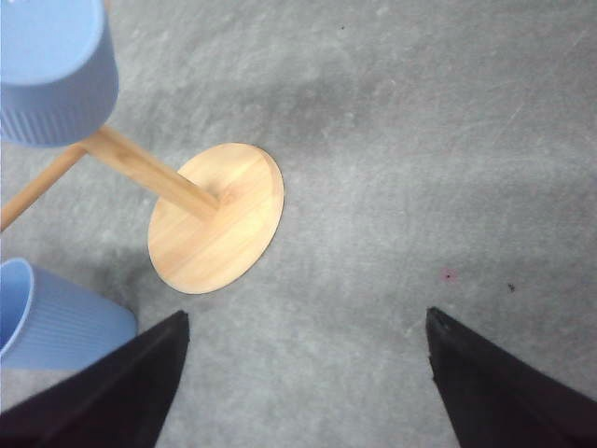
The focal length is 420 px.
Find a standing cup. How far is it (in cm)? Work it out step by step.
Position in the image: (57, 321)
Opposite edges: (69, 281), (69, 371)
Size in pixels = 371 - 281 = 90 px
Physical size ≈ 7.2 cm
Distance from the camera = focal length · physical size / size in pixels = 420 · 7.2 / 90 = 33.6 cm
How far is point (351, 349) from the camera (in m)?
0.284
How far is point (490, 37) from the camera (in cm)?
33.1
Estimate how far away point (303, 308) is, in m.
0.314
